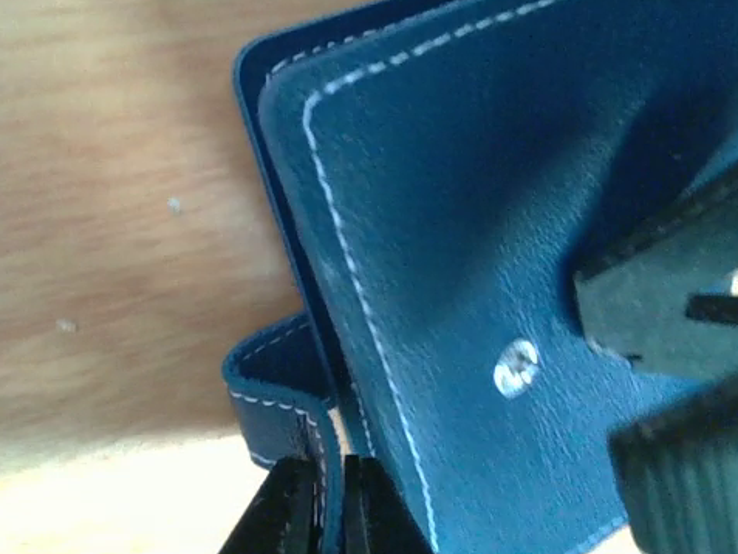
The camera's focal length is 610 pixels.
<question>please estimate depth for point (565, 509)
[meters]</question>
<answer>0.108 meters</answer>
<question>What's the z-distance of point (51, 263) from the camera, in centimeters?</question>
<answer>7.9 centimeters</answer>
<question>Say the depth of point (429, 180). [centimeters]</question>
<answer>7.2 centimeters</answer>
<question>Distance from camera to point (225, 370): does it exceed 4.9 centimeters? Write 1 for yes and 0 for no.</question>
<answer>1</answer>
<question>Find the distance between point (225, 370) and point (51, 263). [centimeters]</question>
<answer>2.9 centimeters</answer>
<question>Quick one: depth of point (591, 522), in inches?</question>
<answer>4.4 inches</answer>
